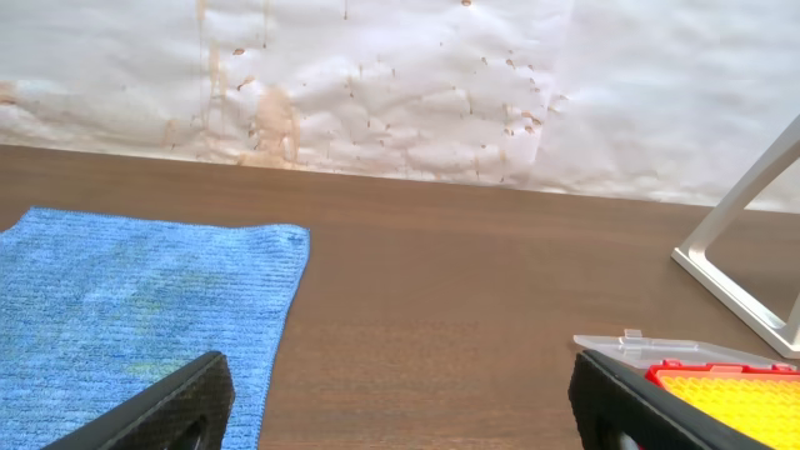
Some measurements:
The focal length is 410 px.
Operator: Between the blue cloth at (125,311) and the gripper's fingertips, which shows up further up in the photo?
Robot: the blue cloth at (125,311)
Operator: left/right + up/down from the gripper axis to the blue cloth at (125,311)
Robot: left: 22.3cm, then down: 13.0cm
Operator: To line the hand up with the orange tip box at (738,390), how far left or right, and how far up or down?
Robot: right: 22.1cm, then down: 14.1cm
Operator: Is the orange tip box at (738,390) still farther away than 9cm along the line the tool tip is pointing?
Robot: yes
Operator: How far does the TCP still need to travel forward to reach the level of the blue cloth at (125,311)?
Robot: about 17.1cm
